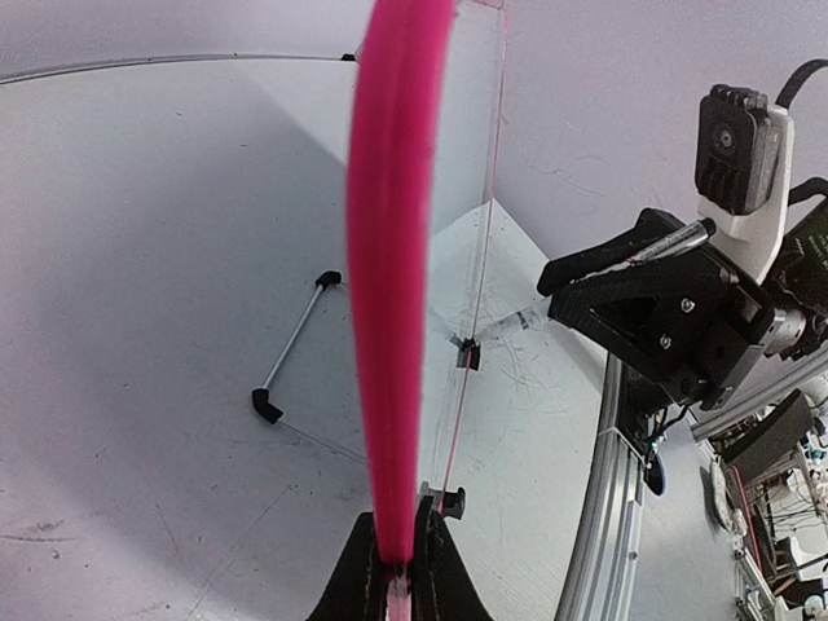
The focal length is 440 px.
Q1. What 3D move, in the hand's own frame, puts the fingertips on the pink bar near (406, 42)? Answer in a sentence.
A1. Your fingertips get to the pink bar near (406, 42) if you move the hand 0 millimetres to the right, 94 millimetres up and 17 millimetres back.

